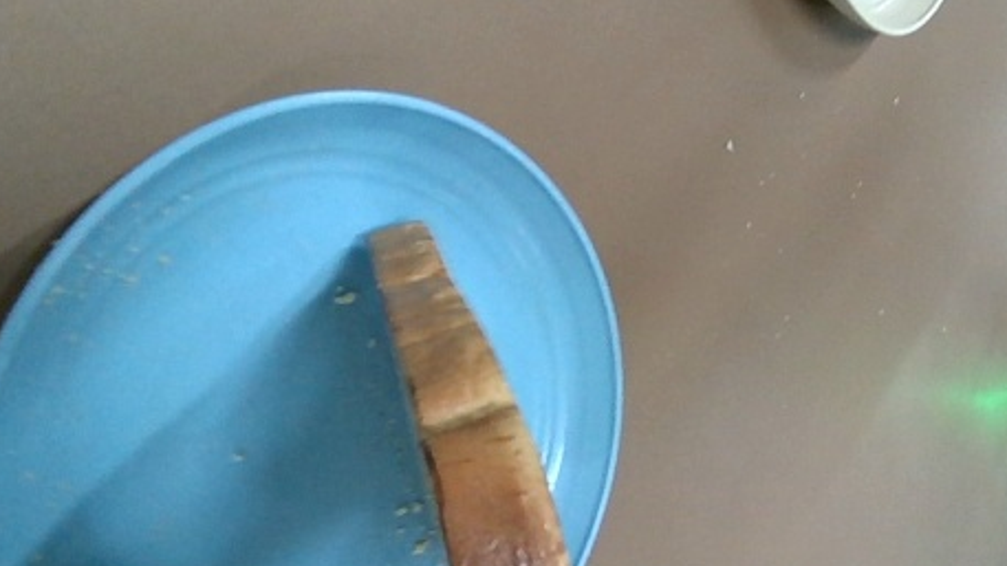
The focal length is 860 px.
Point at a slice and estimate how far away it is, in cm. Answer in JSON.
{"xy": [466, 459], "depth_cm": 14.5}
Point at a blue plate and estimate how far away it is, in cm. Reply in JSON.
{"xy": [192, 481], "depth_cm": 21.3}
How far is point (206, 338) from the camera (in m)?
0.213
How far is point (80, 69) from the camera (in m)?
0.192
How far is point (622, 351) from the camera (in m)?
0.348
